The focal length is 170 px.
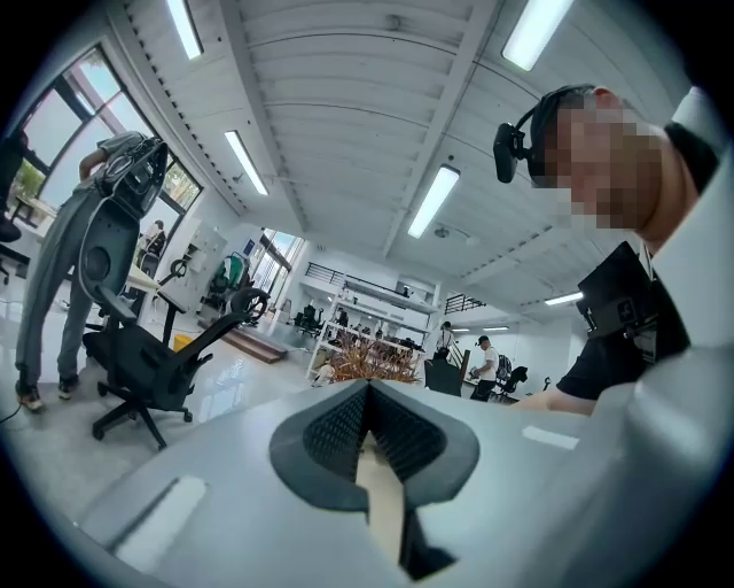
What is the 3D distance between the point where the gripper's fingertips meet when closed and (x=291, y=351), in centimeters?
365.9

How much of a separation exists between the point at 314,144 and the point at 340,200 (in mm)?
1017

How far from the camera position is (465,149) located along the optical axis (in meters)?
1.265

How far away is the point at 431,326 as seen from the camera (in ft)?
11.200

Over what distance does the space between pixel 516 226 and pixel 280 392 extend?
378.9cm

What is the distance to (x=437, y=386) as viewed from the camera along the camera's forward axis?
128.9 centimetres

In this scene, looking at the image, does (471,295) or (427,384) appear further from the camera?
(471,295)

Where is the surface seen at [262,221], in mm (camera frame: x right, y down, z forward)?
(-2564, -1773, 3703)

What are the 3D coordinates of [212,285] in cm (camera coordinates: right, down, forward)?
(-368.0, -18.4, 334.3)

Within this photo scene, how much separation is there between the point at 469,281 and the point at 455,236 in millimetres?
1362

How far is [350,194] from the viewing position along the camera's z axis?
2.460m

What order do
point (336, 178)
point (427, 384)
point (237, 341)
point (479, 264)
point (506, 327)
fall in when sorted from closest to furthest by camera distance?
point (427, 384) < point (336, 178) < point (237, 341) < point (479, 264) < point (506, 327)

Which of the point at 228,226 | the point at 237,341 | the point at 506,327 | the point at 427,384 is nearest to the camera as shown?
the point at 427,384

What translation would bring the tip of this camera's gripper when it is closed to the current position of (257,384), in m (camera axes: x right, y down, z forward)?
(-1.360, 1.081, 1.687)

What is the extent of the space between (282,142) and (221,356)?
3.094m

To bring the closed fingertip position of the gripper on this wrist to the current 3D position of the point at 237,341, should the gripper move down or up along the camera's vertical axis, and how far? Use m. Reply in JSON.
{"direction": "down", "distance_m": 0.814}

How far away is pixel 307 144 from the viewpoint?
67.71 inches

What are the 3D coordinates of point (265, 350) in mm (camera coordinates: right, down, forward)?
(-1824, 1048, 2789)

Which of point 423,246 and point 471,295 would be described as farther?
point 471,295

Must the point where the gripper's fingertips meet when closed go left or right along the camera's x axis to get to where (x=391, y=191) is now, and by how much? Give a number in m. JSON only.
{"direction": "right", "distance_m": 0.338}

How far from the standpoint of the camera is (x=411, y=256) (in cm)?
367.5

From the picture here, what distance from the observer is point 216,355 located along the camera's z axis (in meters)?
1.926

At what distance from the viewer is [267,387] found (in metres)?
1.836

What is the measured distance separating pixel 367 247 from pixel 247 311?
3.318 m

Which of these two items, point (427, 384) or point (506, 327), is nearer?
point (427, 384)

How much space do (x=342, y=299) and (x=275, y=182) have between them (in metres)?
2.277

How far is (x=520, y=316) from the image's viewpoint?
3710 millimetres
